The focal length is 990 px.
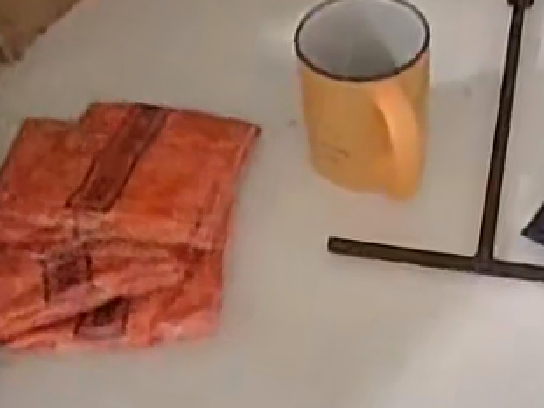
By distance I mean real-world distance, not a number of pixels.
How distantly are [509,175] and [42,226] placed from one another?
278 mm

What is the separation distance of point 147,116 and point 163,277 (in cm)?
13.4

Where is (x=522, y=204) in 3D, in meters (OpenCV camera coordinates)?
(0.151, 0.000, 0.588)

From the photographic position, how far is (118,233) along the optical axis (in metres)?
0.570

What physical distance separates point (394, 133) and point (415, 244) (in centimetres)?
6.9

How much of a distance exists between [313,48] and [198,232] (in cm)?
12.8

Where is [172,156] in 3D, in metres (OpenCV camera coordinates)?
(-0.060, -0.030, 0.612)

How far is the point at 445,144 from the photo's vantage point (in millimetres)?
627

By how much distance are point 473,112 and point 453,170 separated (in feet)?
0.179

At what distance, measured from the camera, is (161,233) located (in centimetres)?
57.0

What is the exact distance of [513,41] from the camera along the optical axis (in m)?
0.681

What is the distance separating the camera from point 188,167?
0.604m

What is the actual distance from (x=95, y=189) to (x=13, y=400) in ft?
0.407

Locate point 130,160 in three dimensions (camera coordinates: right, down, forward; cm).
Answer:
(-8.5, -2.7, 60.9)

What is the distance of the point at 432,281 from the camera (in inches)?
22.43

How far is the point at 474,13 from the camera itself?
0.709m

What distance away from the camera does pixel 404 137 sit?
560 mm

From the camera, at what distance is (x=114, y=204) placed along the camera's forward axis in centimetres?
58.1
